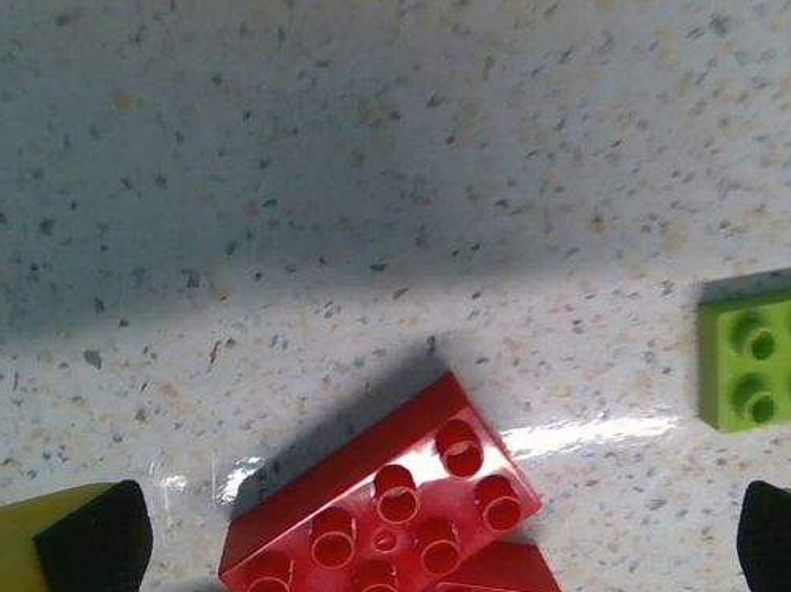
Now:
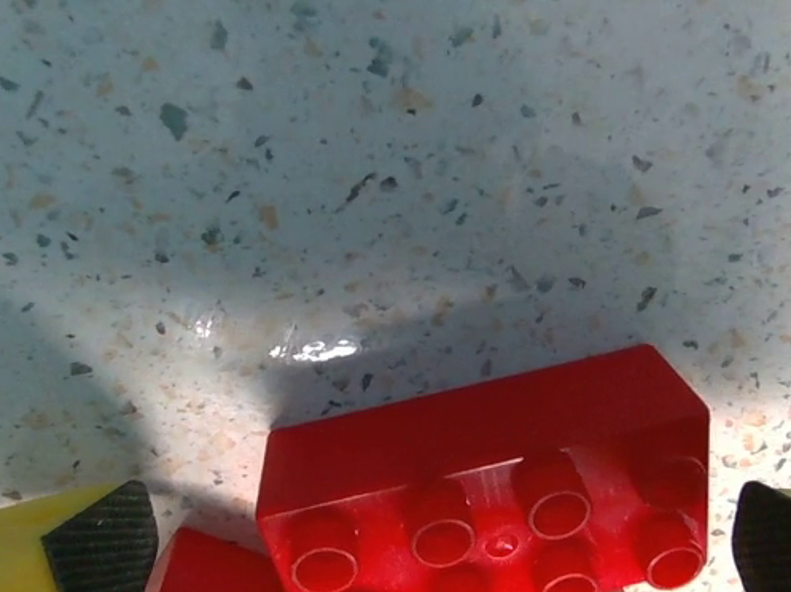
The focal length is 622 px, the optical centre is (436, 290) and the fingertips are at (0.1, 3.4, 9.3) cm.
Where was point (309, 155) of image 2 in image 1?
[177, 346]
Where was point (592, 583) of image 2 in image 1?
[452, 543]
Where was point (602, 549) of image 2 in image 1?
[451, 519]
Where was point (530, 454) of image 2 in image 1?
[379, 471]
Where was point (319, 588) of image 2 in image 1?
out of view
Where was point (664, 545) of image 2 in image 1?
[488, 500]
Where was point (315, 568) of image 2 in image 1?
out of view
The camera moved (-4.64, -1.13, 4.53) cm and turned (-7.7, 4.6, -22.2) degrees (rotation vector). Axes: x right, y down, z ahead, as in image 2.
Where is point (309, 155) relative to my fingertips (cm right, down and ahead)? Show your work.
In image 1: (177, 346)
Lens distortion: small
Corrected for the turn = (177, 346) rotated by (7.7, -4.6, 22.2) degrees = (129, 148)
Parallax in x = 129 - 309 = -180 px
Pixels from centre = 129 - 436 = -307 px
Depth = (focal length * move right - pixels from centre * move ahead) / parallax = (622 * (-4.64) - (-307) * 4.53) / (-180) = (-2886.08 - (-1390.71)) / (-180) = -1495.37 / (-180) = 8.3 cm
Right of the camera = (x - centre x) * depth / focal length = (309 - 436) * 8.3 / 622 = -1.7 cm
Down from the camera = (y - centre y) * depth / focal length = (155 - 290) * 8.3 / 622 = -1.8 cm
From the fingertips = (right, down, depth) - fingertips = (-1.7, -1.8, 8.3) - (0.1, 3.4, 9.3) = (-1.8, -5.2, -1.0) cm
If I closed now, would that point be between the fingertips? no
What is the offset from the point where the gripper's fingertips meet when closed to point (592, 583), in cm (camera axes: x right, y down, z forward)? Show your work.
In image 1: (452, 543)
Lens distortion: small
Corrected for the turn = (452, 543) rotated by (7.7, -4.6, 22.2) degrees = (326, 432)
Parallax in x = 326 - 592 = -266 px
Pixels from centre = 326 - 436 = -110 px
Depth = (focal length * move right - pixels from centre * move ahead) / parallax = (622 * (-4.64) - (-110) * 4.53) / (-266) = (-2886.08 - (-498.3)) / (-266) = -2387.78 / (-266) = 9.0 cm
Right of the camera = (x - centre x) * depth / focal length = (592 - 436) * 9.0 / 622 = 2.3 cm
Down from the camera = (y - centre y) * depth / focal length = (583 - 290) * 9.0 / 622 = 4.2 cm
From the fingertips = (right, down, depth) - fingertips = (2.3, 4.2, 9.0) - (0.1, 3.4, 9.3) = (2.2, 0.8, -0.3) cm
If I closed now, would that point be between the fingertips? maybe
